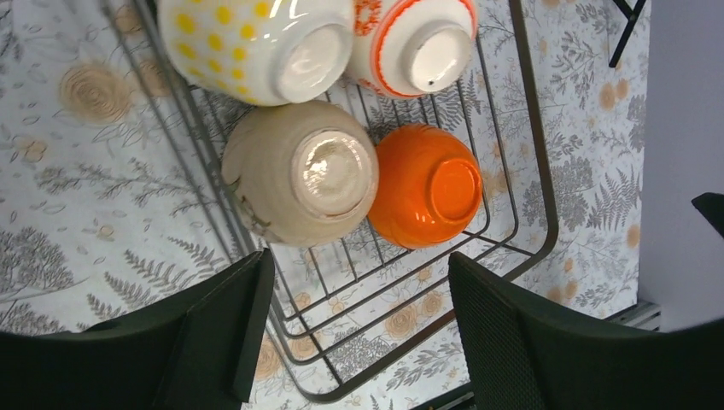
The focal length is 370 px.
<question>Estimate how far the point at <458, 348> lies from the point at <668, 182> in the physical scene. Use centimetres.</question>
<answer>around 50.7 centimeters</answer>
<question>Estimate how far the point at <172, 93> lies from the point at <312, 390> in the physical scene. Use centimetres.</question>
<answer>around 28.4 centimeters</answer>
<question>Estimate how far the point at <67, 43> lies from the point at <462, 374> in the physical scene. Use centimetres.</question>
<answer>around 48.4 centimeters</answer>
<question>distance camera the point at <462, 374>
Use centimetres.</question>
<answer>around 44.2 centimeters</answer>
